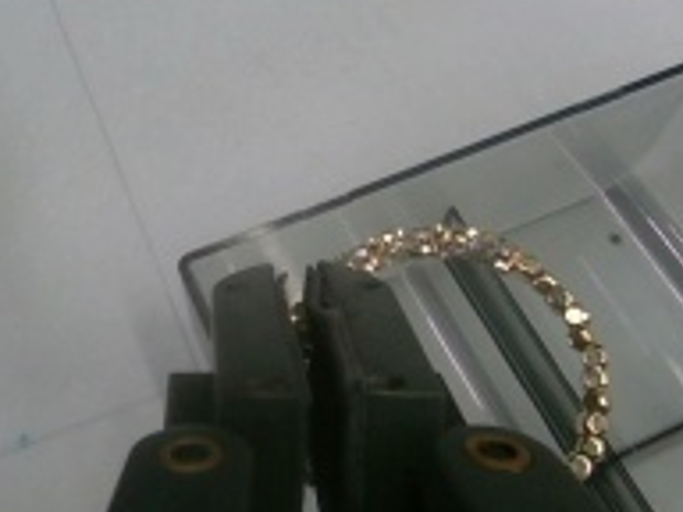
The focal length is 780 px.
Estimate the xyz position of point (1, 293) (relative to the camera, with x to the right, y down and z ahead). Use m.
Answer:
(-0.083, 0.009, 0.179)

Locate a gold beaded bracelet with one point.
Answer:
(521, 289)

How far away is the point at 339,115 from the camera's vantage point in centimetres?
21.2

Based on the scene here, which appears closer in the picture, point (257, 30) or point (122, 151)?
point (122, 151)

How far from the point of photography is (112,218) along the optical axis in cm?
19.1

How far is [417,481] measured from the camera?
0.076m

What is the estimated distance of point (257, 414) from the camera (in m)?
0.077

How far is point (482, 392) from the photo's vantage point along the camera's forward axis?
17.6 centimetres

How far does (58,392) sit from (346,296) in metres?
0.098

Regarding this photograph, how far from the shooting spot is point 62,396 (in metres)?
0.168

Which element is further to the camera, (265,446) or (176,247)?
(176,247)

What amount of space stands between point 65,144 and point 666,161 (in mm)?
154

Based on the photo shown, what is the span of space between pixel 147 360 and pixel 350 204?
6.3 cm

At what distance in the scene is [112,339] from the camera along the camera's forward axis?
176mm

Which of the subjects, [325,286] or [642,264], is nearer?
[325,286]

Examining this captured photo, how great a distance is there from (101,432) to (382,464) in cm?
10.8

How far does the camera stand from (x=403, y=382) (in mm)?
79

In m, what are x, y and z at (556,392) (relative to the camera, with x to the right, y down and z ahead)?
(0.046, 0.030, 0.174)
